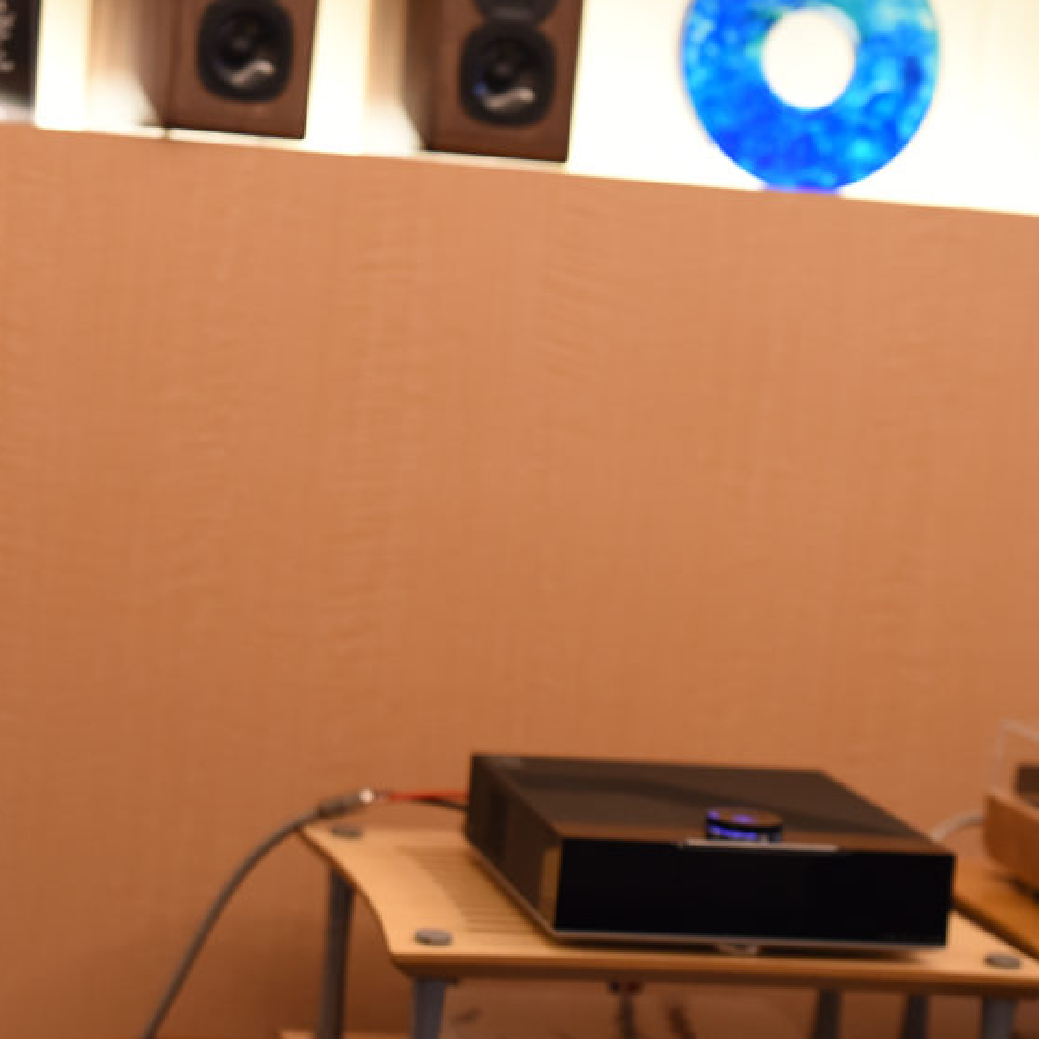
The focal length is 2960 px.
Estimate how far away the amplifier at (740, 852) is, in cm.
270.1
